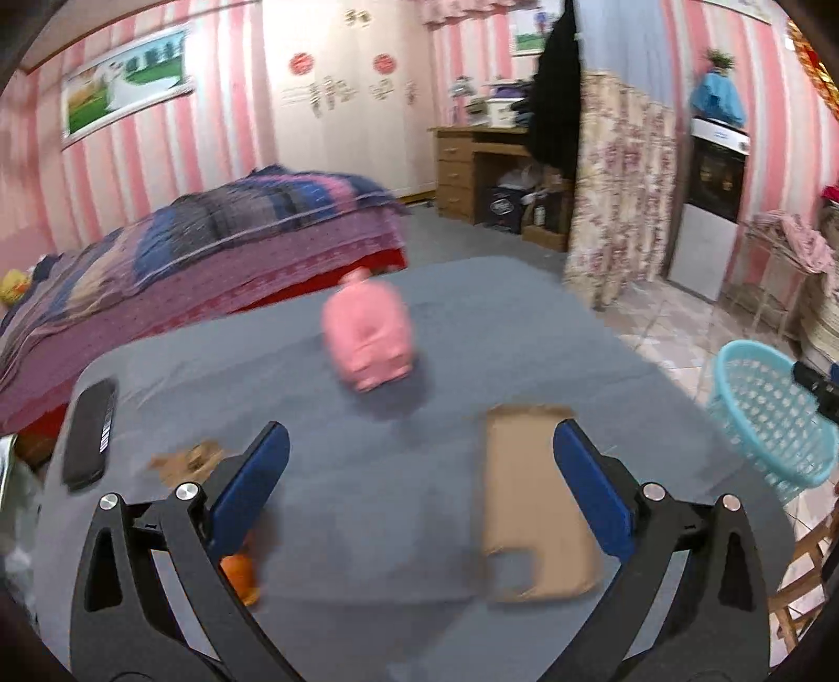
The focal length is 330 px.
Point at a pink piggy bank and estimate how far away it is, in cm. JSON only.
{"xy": [370, 340], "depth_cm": 25.2}
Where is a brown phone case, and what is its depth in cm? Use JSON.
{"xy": [535, 499], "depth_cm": 18.6}
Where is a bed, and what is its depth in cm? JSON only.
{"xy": [210, 236], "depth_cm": 86.8}
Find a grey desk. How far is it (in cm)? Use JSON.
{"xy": [367, 499], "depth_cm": 19.7}
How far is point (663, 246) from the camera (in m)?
1.29
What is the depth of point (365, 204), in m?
1.13
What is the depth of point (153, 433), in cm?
22.9
